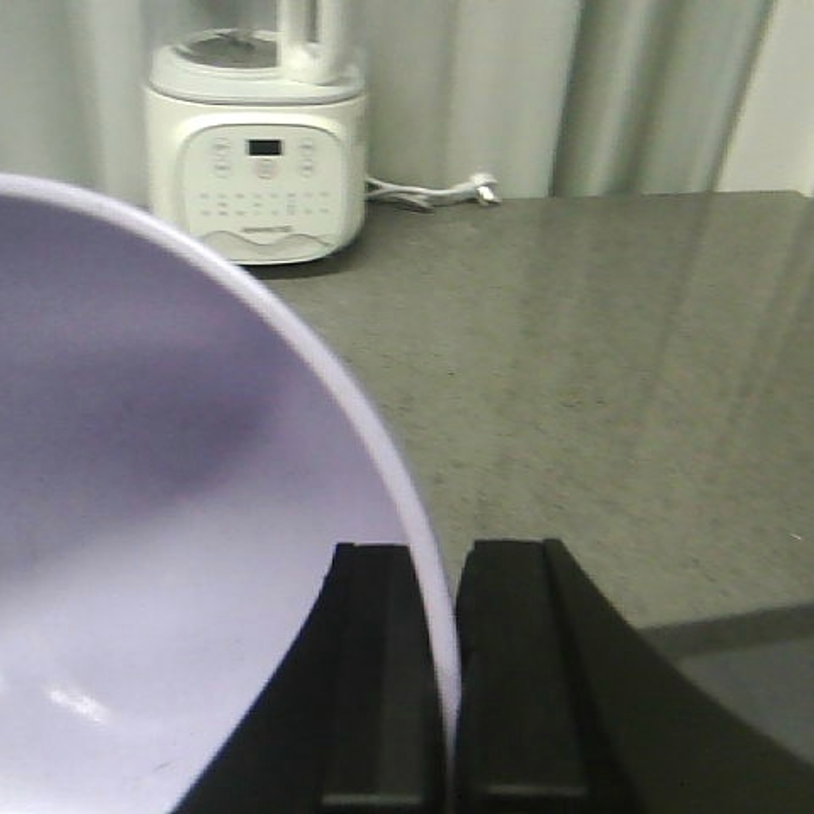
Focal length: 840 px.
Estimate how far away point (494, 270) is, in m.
0.870
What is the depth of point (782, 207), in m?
1.091
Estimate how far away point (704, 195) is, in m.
1.099
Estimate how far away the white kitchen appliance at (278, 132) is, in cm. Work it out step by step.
Real size ≈ 18.9 cm
Endpoints: (146, 132), (363, 132)
Size in pixels = 363 − 146 = 217 px
Distance from the camera = focal length × real size ÷ size in pixels = 840 × 18.9 ÷ 217 = 73.2 cm
